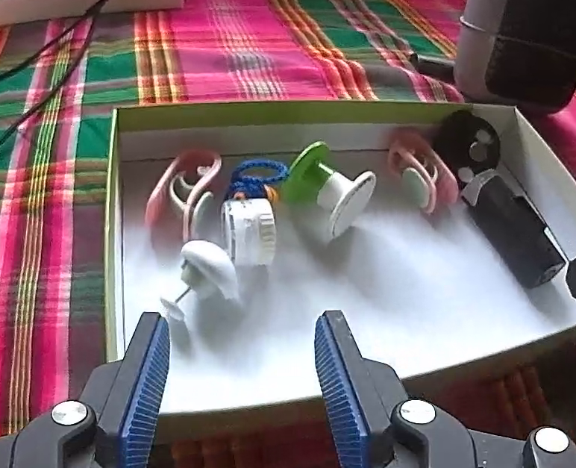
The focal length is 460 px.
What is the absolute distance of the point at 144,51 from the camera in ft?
0.981

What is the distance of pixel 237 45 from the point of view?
0.328 m

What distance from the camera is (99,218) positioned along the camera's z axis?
201mm

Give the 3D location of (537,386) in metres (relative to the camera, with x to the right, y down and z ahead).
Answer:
(0.115, 0.070, 0.181)

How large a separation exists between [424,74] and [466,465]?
0.334 metres

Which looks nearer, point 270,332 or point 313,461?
point 313,461

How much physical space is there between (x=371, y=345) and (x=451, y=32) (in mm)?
373

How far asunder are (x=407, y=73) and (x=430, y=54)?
0.065m

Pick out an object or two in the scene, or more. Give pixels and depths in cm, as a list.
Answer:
- white tray [436, 350]: 18.6 cm

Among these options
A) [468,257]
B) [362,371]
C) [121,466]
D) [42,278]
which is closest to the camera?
[121,466]

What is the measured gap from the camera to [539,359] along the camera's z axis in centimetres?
18.5

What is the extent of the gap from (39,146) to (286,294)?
0.520ft

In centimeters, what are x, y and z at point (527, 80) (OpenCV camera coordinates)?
(18.3, -11.1, 29.9)

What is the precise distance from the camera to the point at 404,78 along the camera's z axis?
32.3 cm

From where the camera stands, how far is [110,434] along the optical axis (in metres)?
0.072

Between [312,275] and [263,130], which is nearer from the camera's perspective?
[312,275]

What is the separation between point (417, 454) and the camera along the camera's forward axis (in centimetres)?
7.5

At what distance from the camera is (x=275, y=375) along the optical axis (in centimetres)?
16.8
